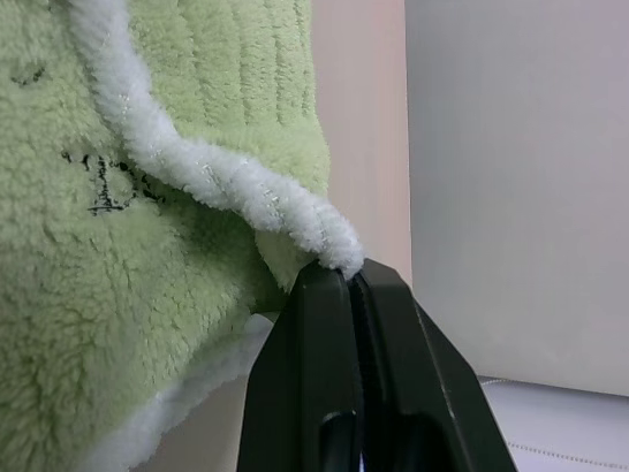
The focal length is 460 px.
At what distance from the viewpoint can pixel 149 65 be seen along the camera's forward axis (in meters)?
0.07

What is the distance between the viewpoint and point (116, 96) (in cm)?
6.5

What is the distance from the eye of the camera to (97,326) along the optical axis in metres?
0.06

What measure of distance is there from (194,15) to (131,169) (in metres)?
0.03

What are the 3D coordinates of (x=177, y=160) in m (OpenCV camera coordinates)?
(-0.022, -0.012, 0.070)

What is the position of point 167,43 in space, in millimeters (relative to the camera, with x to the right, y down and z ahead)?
(-25, -33, 75)

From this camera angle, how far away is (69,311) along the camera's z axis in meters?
0.06

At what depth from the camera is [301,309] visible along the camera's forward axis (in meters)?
0.07

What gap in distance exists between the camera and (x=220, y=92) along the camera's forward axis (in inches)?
3.45

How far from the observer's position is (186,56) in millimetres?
79

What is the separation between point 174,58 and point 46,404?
5.8 cm

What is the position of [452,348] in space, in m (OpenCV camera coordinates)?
(0.020, 0.017, 0.068)

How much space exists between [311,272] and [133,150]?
0.04 meters

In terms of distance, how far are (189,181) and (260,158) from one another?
0.079 ft

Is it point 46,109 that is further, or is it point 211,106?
point 211,106

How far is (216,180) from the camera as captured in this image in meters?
0.07

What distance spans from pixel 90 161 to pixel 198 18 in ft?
0.12

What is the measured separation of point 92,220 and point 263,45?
0.06 metres

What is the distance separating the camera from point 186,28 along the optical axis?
7.8cm

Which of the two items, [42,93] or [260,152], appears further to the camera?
[260,152]
